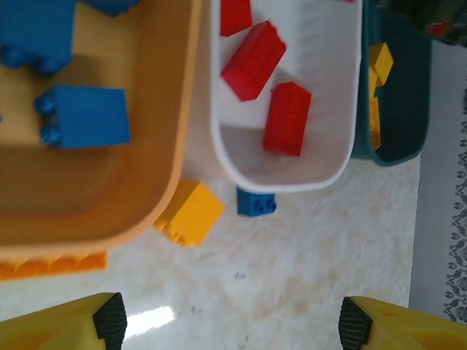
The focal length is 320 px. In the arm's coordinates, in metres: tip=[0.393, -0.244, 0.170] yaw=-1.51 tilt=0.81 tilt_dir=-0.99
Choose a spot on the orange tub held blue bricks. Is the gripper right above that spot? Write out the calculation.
Orange tub held blue bricks: pixel (87, 116)
Going straight down, the gripper lands at: (117, 253)
Offset right in the image ≈ -0.003 m
Offset up in the image ≈ 0.070 m
Image right, in the arm's axes = (cos(yaw), sin(yaw)) = (cos(-1.51), sin(-1.51)) = (0.061, -0.998)
Image up, in the arm's axes = (-sin(yaw), cos(yaw)) = (0.998, 0.061)
Move = offset right × image right + offset up × image up = -0.003 × (0.061, -0.998) + 0.070 × (0.998, 0.061) = (0.070, 0.007) m
New position = tip + move = (0.393, -0.244) + (0.070, 0.007) = (0.463, -0.237) m
Length of the move = √(0.070² + 0.007²) = 0.070 m
Lined up (within 0.02 m)? 0.070 ≥ 0.02, so no
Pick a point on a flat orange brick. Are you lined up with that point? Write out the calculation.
Flat orange brick: pixel (47, 266)
Going straight down, the gripper lands at: (117, 253)
Offset right in the image ≈ -0.022 m
Offset up in the image ≈ -0.014 m
Image right, in the arm's axes = (cos(yaw), sin(yaw)) = (cos(-1.51), sin(-1.51)) = (0.061, -0.998)
Image up, in the arm's axes = (-sin(yaw), cos(yaw)) = (0.998, 0.061)
Move = offset right × image right + offset up × image up = -0.022 × (0.061, -0.998) + (-0.014) × (0.998, 0.061) = (-0.015, 0.021) m
New position = tip + move = (0.393, -0.244) + (-0.015, 0.021) = (0.378, -0.223) m
Length of the move = √((-0.015)² + 0.021²) = 0.026 m
Lined up (within 0.02 m)? 0.026 ≥ 0.02, so no
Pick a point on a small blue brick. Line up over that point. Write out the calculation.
Small blue brick: pixel (256, 202)
Going straight down, the gripper lands at: (117, 253)
Offset right in the image ≈ 0.143 m
Offset up in the image ≈ 0.012 m
Image right, in the arm's axes = (cos(yaw), sin(yaw)) = (cos(-1.51), sin(-1.51)) = (0.061, -0.998)
Image up, in the arm's axes = (-sin(yaw), cos(yaw)) = (0.998, 0.061)
Move = offset right × image right + offset up × image up = 0.143 × (0.061, -0.998) + 0.012 × (0.998, 0.061) = (0.021, -0.142) m
New position = tip + move = (0.393, -0.244) + (0.021, -0.142) = (0.414, -0.386) m
Length of the move = √(0.021² + (-0.142)²) = 0.144 m
Lined up already (within 0.02 m)? 0.144 ≥ 0.02, so no
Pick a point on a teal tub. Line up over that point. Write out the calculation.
Teal tub: pixel (404, 128)
Going straight down, the gripper lands at: (117, 253)
Offset right in the image ≈ 0.393 m
Offset up in the image ≈ 0.096 m
Image right, in the arm's axes = (cos(yaw), sin(yaw)) = (cos(-1.51), sin(-1.51)) = (0.061, -0.998)
Image up, in the arm's axes = (-sin(yaw), cos(yaw)) = (0.998, 0.061)
Move = offset right × image right + offset up × image up = 0.393 × (0.061, -0.998) + 0.096 × (0.998, 0.061) = (0.120, -0.386) m
New position = tip + move = (0.393, -0.244) + (0.120, -0.386) = (0.513, -0.630) m
Length of the move = √(0.120² + (-0.386)²) = 0.404 m
Lined up already (within 0.02 m)? 0.404 ≥ 0.02, so no
